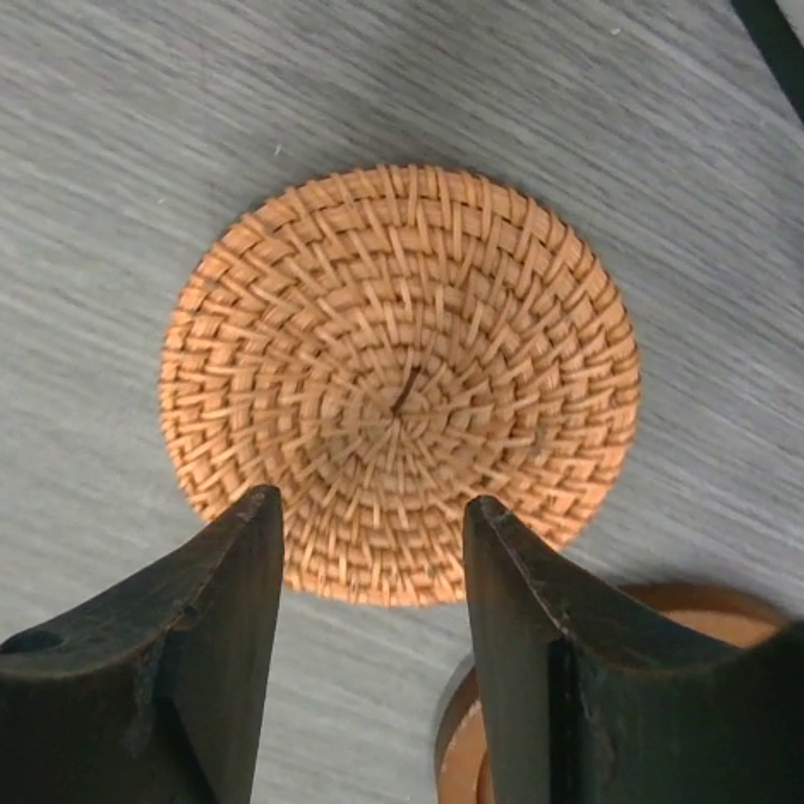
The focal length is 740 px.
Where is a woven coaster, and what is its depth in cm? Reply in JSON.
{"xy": [402, 364], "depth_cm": 14.9}
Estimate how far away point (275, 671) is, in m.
0.19
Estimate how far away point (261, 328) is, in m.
0.15
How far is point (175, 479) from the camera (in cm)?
16.5
